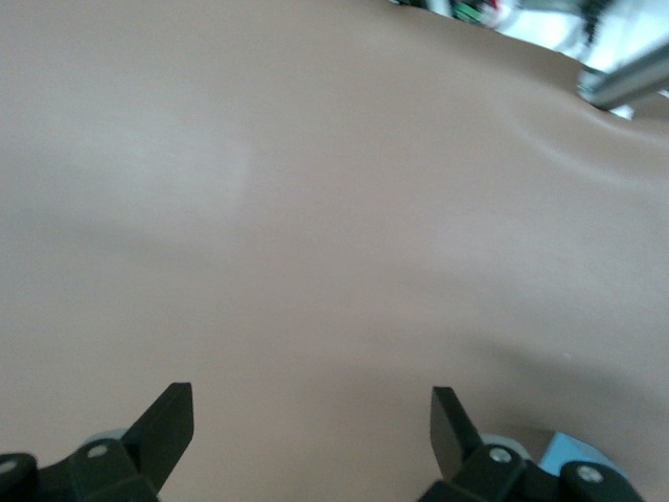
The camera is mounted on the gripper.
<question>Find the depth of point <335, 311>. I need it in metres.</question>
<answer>0.537 m</answer>
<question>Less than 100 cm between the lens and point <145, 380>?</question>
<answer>Yep</answer>
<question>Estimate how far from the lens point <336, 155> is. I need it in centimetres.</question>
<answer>52.2 cm</answer>
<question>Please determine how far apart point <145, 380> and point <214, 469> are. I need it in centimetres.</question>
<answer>15.5 cm</answer>
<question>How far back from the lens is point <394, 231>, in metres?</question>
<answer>0.529 m</answer>
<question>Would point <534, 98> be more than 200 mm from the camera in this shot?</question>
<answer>Yep</answer>
